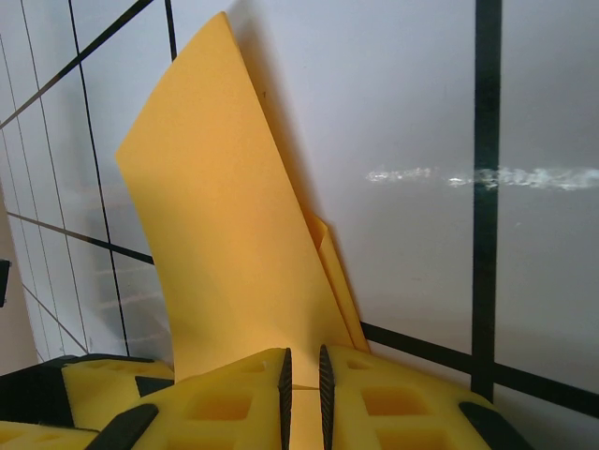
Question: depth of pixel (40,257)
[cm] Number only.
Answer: 37

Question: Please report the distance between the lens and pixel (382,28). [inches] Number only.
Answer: 3

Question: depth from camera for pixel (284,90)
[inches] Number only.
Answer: 4

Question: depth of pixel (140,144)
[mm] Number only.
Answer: 143

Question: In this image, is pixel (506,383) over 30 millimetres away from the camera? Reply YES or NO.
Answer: YES

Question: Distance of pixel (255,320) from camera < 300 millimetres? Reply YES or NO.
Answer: YES

